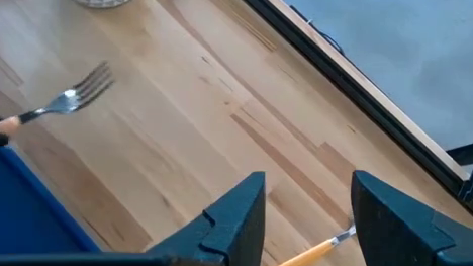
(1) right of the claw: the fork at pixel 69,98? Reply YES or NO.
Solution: NO
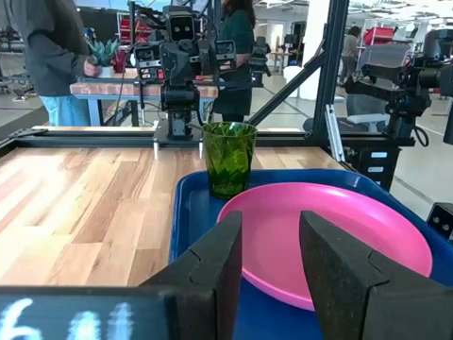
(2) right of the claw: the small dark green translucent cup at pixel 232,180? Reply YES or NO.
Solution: NO
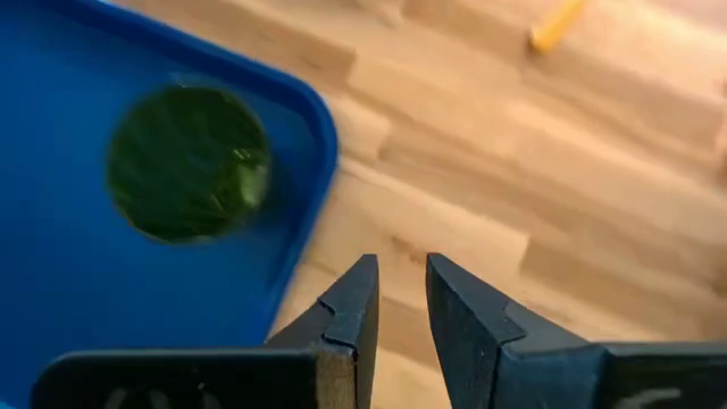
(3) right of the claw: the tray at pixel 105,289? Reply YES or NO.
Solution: NO
